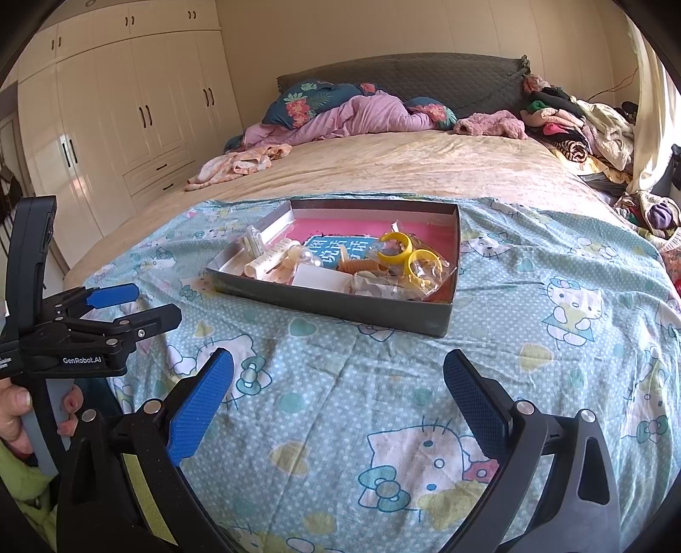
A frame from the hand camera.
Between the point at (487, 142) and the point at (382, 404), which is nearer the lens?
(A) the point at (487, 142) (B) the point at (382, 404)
B
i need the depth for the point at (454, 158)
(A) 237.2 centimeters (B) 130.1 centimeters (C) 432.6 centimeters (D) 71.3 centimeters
D
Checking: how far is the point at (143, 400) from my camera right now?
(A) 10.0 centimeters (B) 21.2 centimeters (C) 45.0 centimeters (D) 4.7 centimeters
B
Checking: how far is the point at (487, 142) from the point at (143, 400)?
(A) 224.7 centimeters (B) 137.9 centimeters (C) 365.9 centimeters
B
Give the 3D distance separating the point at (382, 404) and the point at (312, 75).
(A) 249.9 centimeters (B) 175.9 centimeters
A
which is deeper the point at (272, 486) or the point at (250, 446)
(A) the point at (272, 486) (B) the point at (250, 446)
B
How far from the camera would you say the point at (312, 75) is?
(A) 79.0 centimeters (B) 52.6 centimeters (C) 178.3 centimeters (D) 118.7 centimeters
C
